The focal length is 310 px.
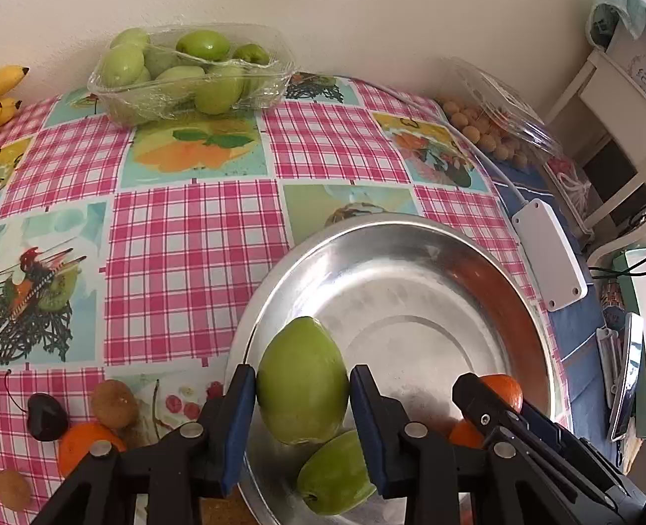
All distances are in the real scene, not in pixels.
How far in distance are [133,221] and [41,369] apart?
118 millimetres

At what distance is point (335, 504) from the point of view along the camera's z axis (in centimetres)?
11.0

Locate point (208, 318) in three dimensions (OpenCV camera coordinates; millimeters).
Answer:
(-66, 32, 167)

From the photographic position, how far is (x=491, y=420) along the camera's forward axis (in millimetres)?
114

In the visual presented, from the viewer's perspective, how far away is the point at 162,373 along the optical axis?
144 millimetres

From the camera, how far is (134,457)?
0.059 m

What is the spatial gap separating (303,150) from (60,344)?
23.4 centimetres

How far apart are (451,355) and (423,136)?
0.833 ft

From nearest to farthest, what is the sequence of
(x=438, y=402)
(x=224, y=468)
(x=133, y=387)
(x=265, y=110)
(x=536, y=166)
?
(x=224, y=468)
(x=133, y=387)
(x=438, y=402)
(x=265, y=110)
(x=536, y=166)

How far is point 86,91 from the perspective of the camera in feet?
0.785

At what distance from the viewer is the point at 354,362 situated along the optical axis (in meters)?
0.179

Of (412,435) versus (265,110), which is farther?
(265,110)

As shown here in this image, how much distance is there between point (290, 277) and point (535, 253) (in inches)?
10.92

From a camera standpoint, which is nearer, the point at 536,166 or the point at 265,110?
the point at 265,110

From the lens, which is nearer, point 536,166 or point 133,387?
point 133,387

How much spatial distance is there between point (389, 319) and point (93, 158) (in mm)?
270

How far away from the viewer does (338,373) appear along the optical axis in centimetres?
11.1

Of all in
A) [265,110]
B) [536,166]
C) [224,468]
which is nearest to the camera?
[224,468]

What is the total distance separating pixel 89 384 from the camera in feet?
0.413

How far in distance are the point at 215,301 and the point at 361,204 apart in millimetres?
135

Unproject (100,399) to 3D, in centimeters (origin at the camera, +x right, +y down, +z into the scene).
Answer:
(-10.8, 6.5, 10.9)

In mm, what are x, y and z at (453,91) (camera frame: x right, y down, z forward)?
(204, -268, 391)

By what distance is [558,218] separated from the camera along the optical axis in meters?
0.368
